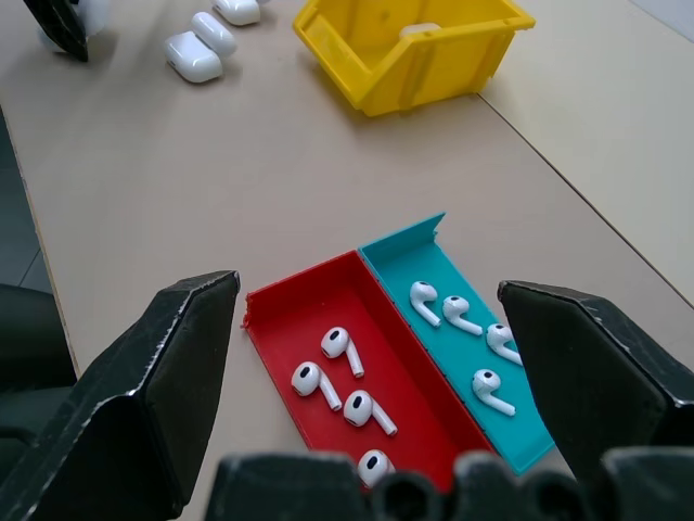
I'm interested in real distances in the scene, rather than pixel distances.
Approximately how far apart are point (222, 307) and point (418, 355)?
0.16 meters

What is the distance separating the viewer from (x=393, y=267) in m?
0.29

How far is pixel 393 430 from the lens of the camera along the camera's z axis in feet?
0.73

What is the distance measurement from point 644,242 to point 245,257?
12.10 inches

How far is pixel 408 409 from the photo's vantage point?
236 mm

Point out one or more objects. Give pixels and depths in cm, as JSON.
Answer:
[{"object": "earbuds", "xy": [307, 378], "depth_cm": 22.5}]

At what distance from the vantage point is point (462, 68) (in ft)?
1.22

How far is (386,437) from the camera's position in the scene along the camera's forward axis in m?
0.23

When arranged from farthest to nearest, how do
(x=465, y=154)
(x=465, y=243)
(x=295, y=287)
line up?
(x=465, y=154) → (x=465, y=243) → (x=295, y=287)

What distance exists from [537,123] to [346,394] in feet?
1.05

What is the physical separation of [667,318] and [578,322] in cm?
29.8

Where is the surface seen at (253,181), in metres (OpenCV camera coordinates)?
(-0.064, -0.057, 0.312)

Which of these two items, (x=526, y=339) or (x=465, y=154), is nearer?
(x=526, y=339)

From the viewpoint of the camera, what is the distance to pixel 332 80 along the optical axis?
391mm

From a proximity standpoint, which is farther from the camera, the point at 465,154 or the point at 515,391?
the point at 465,154

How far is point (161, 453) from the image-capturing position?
0.200ft

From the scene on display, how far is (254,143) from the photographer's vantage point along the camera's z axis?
1.097 feet

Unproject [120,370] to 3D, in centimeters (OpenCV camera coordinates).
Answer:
(-3.1, 1.5, 5.9)
